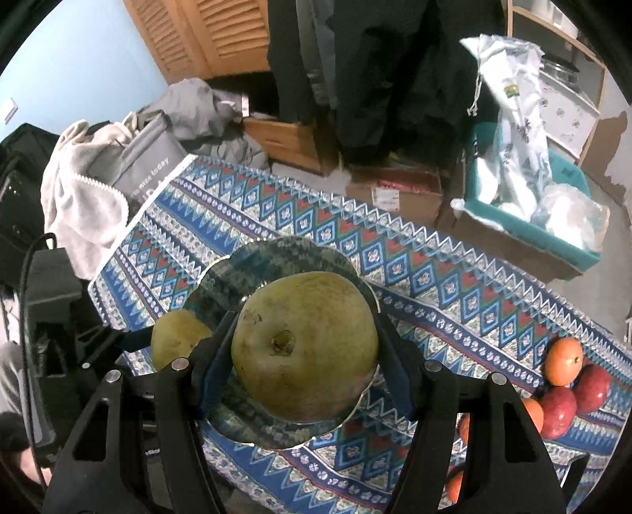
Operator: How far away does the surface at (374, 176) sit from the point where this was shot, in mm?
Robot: 700 mm.
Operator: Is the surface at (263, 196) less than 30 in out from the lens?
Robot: Yes.
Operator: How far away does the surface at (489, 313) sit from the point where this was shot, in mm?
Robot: 225 mm.
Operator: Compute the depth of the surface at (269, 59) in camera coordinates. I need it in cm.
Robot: 43.6 cm.
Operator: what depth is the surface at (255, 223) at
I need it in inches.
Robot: 14.6 in.
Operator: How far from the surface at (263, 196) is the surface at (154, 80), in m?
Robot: 1.013 m.
